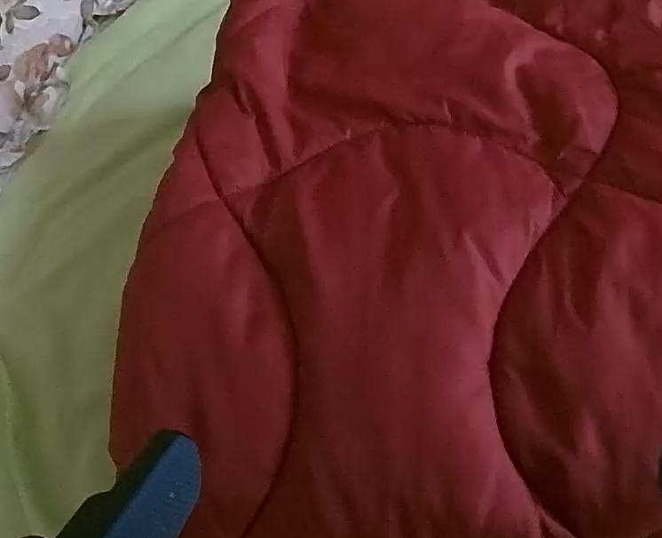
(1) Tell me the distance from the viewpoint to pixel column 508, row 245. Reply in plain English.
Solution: Somewhere near 168 millimetres.
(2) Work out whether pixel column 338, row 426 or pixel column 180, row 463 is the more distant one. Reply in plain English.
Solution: Pixel column 338, row 426, it's more distant.
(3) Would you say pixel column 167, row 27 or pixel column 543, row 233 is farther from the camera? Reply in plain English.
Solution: Probably pixel column 167, row 27.
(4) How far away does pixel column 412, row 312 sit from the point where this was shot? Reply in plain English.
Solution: Approximately 163 millimetres.
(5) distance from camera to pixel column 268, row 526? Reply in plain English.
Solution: I'd say 160 millimetres.
